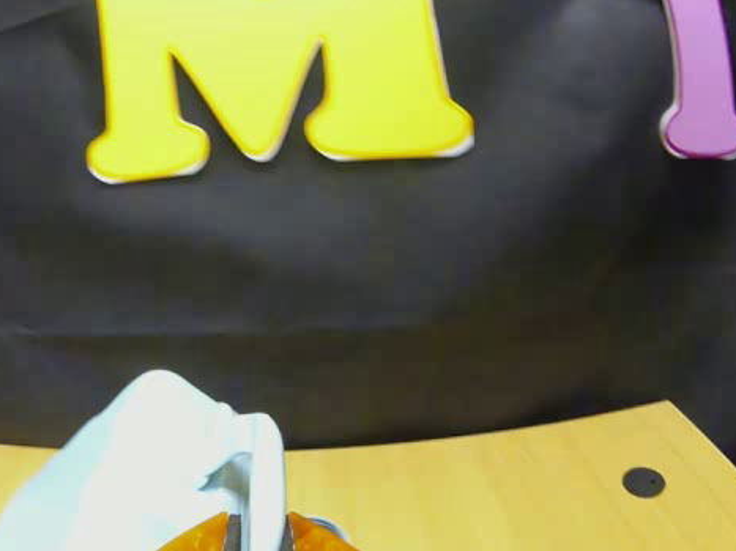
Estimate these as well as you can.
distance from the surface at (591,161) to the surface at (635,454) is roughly 363 mm
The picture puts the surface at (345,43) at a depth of 364 mm.
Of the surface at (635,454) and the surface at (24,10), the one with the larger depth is the surface at (635,454).
